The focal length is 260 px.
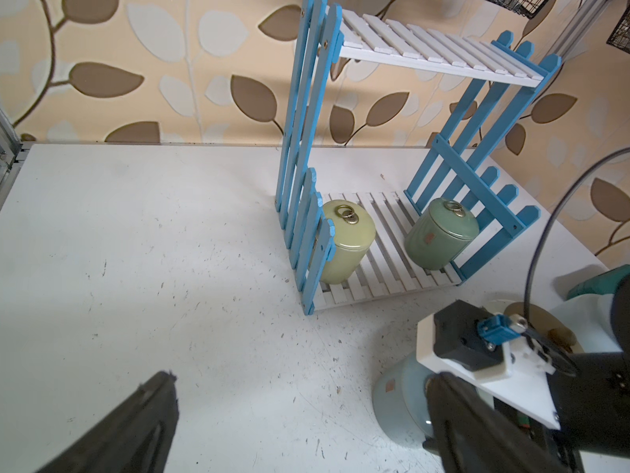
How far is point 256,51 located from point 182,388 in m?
0.508

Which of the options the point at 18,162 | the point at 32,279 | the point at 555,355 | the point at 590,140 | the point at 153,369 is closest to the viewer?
the point at 555,355

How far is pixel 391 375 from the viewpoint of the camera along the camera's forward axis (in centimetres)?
28.9

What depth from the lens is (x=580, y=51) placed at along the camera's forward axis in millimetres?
678

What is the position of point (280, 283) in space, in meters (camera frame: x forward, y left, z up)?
(0.384, 0.052, -0.065)

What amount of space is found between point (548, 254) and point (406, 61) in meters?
0.566

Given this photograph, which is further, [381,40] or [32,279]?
[32,279]

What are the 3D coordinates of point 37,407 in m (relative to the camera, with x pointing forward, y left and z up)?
(0.240, 0.264, -0.152)

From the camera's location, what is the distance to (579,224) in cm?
71.4

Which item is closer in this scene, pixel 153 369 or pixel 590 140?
pixel 153 369

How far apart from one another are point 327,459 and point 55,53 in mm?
637

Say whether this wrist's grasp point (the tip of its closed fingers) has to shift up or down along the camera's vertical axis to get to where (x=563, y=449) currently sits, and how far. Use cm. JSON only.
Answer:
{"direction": "down", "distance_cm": 9.4}

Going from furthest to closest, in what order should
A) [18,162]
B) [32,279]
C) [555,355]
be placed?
[18,162] → [32,279] → [555,355]

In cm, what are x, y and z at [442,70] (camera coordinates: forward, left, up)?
(27.9, -13.2, 16.1)

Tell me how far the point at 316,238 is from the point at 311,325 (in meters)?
0.125

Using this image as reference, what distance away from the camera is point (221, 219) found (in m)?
0.428

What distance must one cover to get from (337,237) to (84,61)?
479 millimetres

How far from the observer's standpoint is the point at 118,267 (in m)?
0.339

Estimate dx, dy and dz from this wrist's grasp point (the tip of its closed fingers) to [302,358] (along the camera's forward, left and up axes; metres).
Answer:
(0.233, 0.012, -0.092)

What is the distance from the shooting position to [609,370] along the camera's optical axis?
18.6cm

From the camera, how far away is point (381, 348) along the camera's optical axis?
363 millimetres

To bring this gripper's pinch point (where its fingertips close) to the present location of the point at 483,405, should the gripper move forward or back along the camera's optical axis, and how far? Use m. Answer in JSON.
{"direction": "back", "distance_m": 0.018}

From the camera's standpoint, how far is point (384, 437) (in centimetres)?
30.0

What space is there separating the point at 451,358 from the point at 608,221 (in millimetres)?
764

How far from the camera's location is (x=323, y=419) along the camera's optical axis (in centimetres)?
29.6

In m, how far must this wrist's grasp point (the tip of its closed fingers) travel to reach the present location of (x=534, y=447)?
0.064
